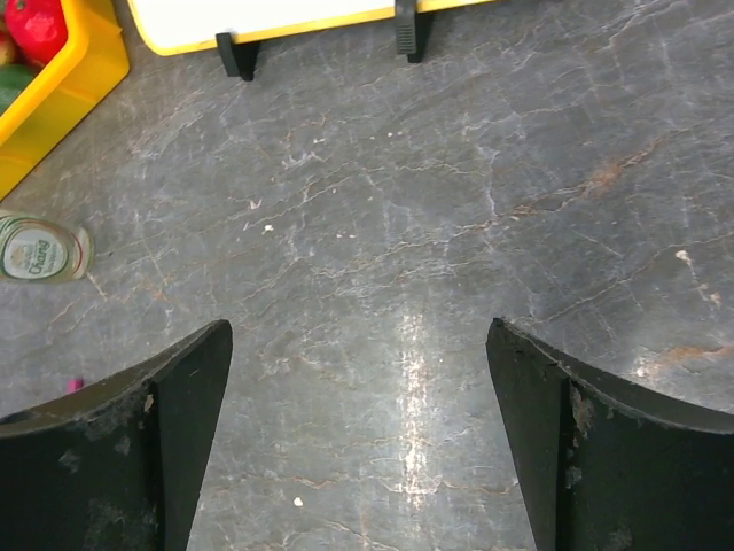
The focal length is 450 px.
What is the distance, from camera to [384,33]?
31.0cm

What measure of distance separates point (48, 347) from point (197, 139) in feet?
0.961

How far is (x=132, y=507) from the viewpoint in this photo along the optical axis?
85mm

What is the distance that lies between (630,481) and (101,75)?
0.512 metres

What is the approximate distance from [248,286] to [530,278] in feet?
0.692

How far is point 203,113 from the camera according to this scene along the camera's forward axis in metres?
0.389

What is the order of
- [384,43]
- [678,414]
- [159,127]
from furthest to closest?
[159,127] > [384,43] > [678,414]

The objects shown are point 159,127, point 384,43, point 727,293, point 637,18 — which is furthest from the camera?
point 159,127

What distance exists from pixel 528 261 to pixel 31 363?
534 mm

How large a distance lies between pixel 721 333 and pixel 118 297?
1.519ft

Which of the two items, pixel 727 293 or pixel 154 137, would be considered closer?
pixel 727 293

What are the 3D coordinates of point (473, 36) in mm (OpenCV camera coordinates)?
(68, -151, 280)

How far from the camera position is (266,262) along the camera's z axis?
0.347 meters

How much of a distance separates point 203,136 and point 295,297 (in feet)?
0.565

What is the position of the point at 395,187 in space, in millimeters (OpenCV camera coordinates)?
(20, -59, 300)

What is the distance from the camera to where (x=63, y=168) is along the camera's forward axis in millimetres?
485

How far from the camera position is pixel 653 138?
232mm

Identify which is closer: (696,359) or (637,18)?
(696,359)

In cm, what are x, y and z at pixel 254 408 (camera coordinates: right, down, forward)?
(-8.6, 10.2, 34.5)

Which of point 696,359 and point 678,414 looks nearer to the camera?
point 678,414

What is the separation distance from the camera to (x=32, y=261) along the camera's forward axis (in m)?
0.397

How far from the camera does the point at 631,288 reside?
0.765 ft

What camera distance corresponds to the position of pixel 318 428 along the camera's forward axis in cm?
31.7
